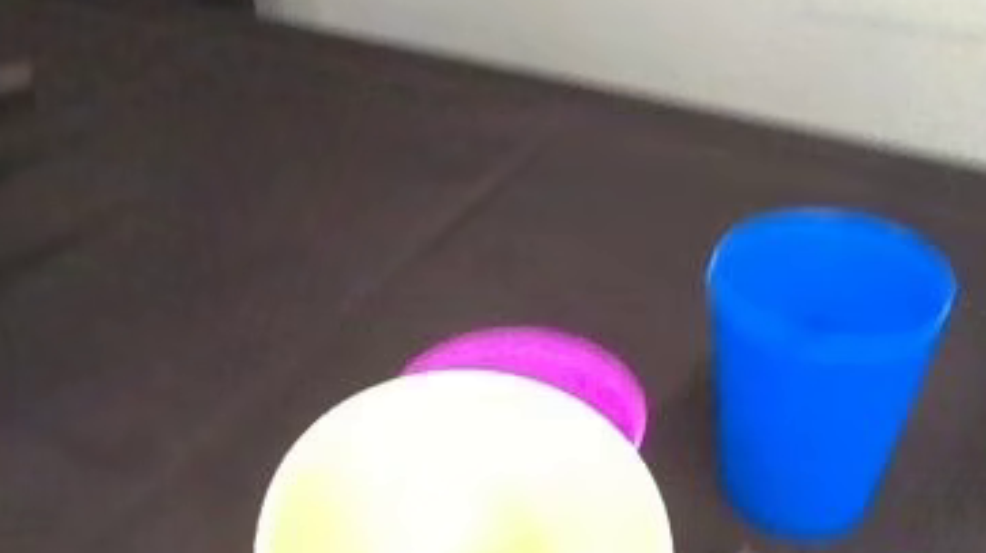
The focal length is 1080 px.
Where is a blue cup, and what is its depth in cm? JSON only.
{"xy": [829, 298], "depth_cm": 32.9}
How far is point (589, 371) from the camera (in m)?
0.276
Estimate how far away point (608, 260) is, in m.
0.455
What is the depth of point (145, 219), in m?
0.519
